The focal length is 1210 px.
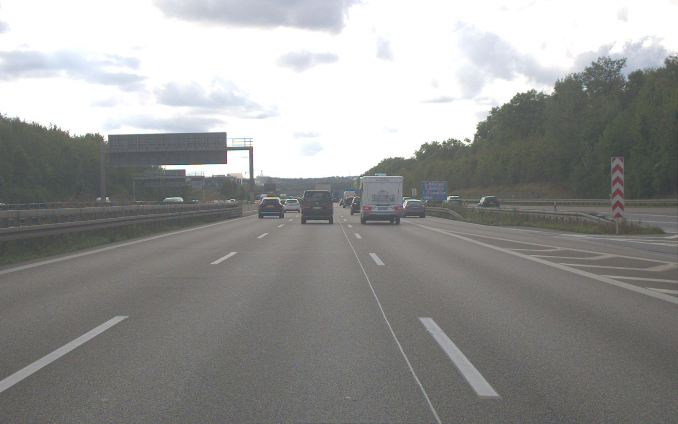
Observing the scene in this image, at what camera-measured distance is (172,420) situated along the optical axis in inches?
325

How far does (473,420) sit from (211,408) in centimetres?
190

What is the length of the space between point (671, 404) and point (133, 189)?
156ft

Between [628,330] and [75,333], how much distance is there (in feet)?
20.4

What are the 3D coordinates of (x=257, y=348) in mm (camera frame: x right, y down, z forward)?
(-786, 1385, 11964)

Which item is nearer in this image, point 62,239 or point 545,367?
point 545,367

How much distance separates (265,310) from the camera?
52.2 ft

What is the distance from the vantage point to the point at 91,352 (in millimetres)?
11621

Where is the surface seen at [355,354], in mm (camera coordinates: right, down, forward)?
(183, 1396, 11616)

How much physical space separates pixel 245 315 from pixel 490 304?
383cm

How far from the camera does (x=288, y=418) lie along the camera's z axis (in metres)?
8.19

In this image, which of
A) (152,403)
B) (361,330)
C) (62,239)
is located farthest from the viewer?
(62,239)

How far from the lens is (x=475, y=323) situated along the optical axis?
14.4m

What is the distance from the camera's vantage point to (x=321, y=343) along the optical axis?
12360mm

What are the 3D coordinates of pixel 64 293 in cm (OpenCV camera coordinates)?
(-415, 130, 1840)

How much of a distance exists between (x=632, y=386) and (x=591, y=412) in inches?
49.9

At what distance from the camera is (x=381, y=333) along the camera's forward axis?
1343cm

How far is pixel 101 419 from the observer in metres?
8.14

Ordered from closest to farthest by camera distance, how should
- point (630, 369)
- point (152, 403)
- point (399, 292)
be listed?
point (152, 403)
point (630, 369)
point (399, 292)

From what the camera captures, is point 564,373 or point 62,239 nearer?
point 564,373

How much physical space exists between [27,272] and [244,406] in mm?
15764

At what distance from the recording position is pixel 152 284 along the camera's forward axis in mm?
19970

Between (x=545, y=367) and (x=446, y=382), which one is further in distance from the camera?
(x=545, y=367)
